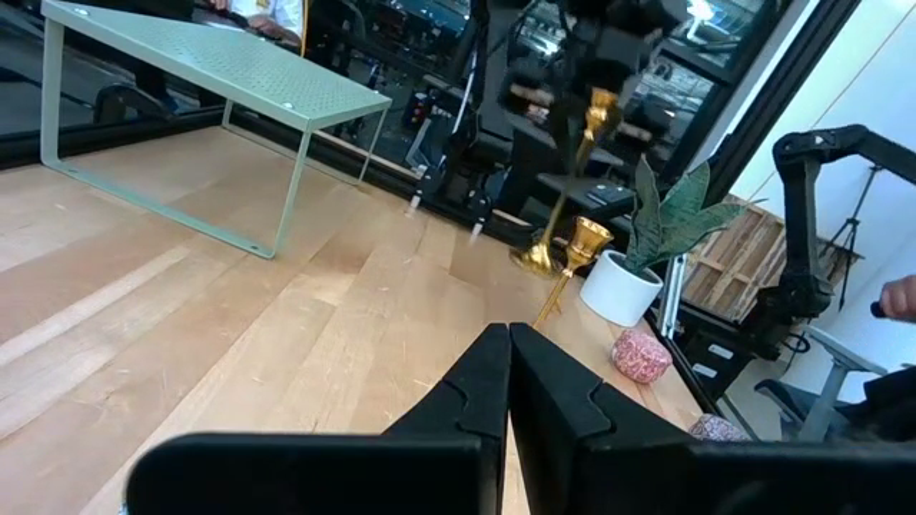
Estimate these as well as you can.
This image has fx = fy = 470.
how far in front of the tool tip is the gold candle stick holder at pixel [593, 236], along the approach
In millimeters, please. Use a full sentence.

The forward offset of the gold candle stick holder at pixel [593, 236] from the gripper's fingertips along the approach axis is 363mm.

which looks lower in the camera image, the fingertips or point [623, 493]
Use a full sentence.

In the camera image, point [623, 493] appears lower than the fingertips.

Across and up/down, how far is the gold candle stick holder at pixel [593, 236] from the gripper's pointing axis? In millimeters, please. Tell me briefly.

Go 124mm to the right and 83mm down.

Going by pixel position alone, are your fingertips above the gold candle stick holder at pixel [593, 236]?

No.

